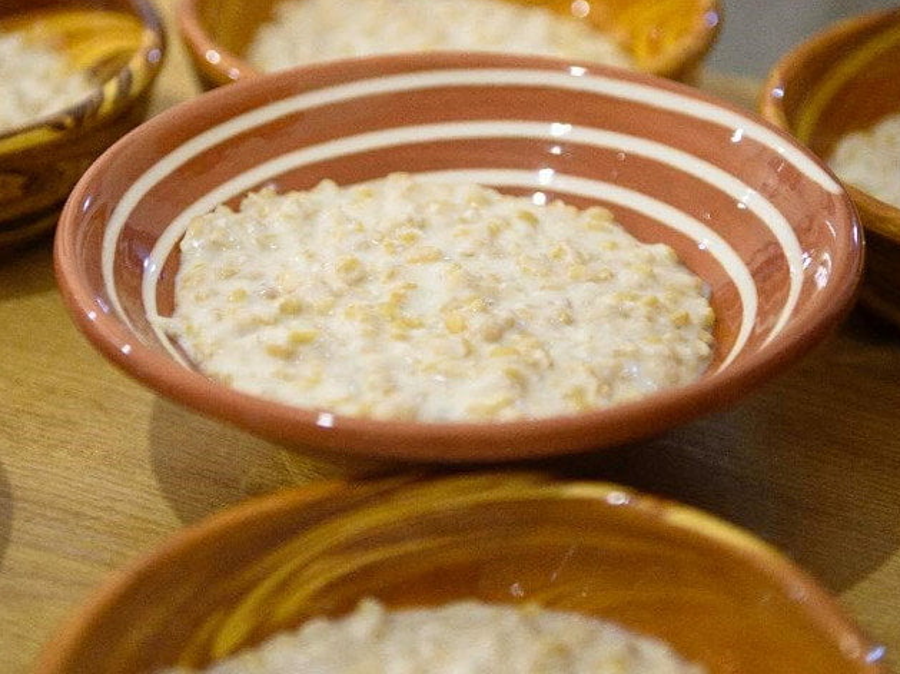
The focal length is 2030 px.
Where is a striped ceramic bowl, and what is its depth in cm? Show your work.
Location: (495, 145)
Endpoints: (60, 219), (856, 225)
Size in pixels = sqrt((856 - 60)**2 + (225 - 219)**2) = 796 px
Actual size ~ 17.3 cm
Depth = focal length * actual size / size in pixels = 2030 * 17.3 / 796 = 44.1 cm
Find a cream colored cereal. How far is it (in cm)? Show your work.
Location: (434, 302)
Endpoints: (176, 285), (713, 319)
Size in pixels = sqrt((713 - 176)**2 + (319 - 285)**2) = 538 px
Actual size ~ 10.9 cm
Depth = focal length * actual size / size in pixels = 2030 * 10.9 / 538 = 41.1 cm
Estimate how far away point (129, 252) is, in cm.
42.0
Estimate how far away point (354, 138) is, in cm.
46.4
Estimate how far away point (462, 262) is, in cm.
42.6
